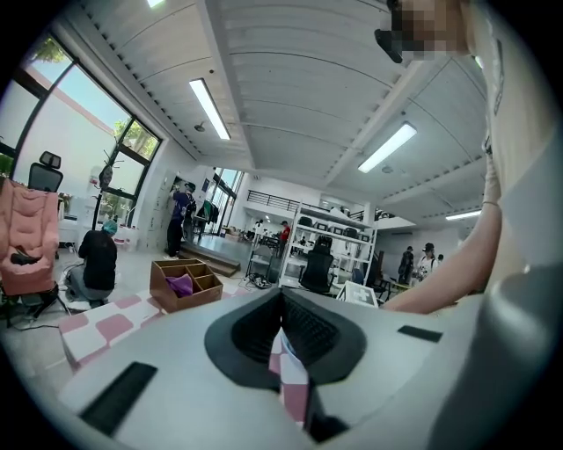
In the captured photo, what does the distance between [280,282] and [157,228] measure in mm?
2922

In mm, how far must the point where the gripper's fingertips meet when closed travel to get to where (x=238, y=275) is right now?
3120

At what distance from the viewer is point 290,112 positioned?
1.647 metres

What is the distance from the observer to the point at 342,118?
1.510m

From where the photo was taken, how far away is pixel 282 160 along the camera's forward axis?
306.2cm

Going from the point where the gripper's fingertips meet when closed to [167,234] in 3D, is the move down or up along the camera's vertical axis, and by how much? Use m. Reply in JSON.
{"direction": "down", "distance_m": 0.177}

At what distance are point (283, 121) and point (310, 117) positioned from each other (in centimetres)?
45.1

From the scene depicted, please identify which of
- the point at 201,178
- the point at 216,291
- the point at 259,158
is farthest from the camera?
the point at 201,178

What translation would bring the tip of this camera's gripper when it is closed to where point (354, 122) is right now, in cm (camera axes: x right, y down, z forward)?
(105.9, -153.6, 140.0)

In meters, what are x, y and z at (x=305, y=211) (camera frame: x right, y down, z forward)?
(0.582, -0.298, 3.056)

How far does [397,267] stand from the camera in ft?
13.689

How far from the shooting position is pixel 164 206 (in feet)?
7.743

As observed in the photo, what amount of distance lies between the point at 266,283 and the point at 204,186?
3.904 m

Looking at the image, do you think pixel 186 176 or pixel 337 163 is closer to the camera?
pixel 337 163

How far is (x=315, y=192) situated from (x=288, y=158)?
2210 millimetres

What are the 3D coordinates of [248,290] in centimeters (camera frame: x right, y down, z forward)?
(-57.9, 119.9, 221.4)

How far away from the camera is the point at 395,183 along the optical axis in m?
2.482

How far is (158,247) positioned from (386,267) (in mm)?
7674

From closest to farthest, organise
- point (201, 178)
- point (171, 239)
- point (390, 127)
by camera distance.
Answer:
point (390, 127)
point (171, 239)
point (201, 178)

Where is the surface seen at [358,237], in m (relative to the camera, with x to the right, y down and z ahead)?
(1.909, 0.336, 2.987)

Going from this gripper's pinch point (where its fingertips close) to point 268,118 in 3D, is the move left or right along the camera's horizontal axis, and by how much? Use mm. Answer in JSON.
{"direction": "left", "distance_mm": 206}

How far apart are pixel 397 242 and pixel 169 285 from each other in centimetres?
668.5

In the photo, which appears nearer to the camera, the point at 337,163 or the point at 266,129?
the point at 266,129

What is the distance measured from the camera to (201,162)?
136.42 inches

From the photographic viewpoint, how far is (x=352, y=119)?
148.0 cm

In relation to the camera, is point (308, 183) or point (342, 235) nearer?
point (342, 235)

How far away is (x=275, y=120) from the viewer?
1.889 m
